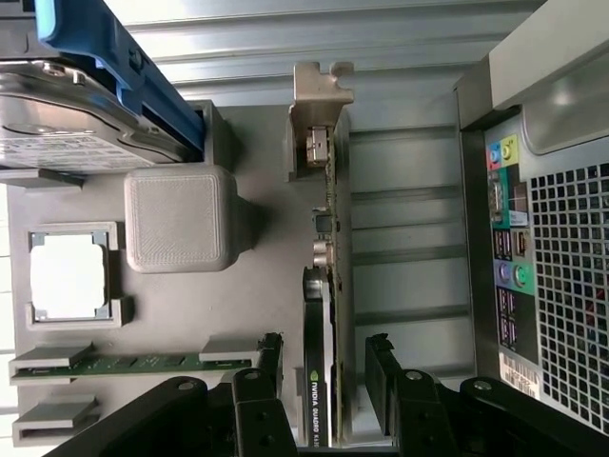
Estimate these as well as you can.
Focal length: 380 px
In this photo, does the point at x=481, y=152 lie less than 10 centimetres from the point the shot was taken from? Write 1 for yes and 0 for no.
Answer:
0
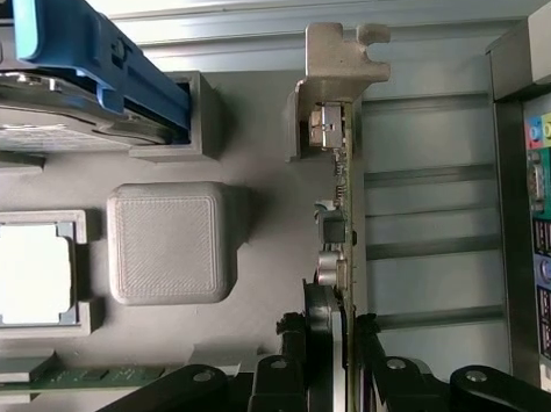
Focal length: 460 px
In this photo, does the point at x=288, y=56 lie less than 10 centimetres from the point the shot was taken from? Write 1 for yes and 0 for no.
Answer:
0
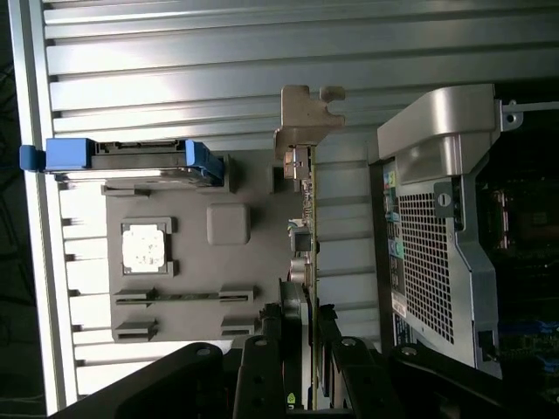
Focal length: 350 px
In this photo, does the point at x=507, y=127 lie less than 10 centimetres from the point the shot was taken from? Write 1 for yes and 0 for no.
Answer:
0
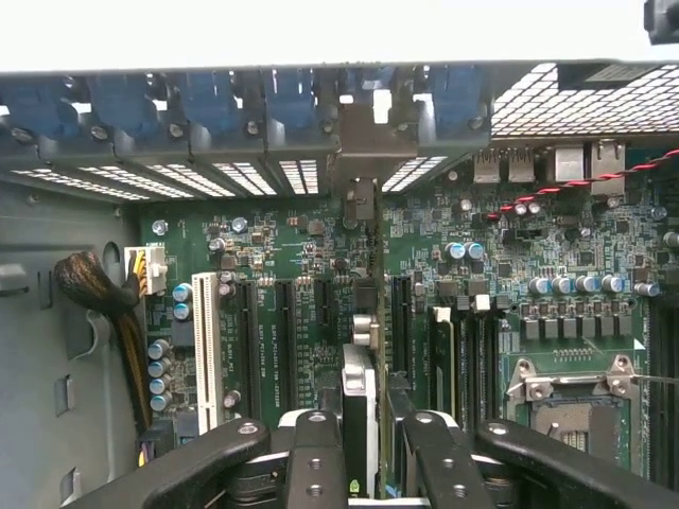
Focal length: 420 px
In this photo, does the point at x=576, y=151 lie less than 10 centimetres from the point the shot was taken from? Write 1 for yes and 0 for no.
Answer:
0
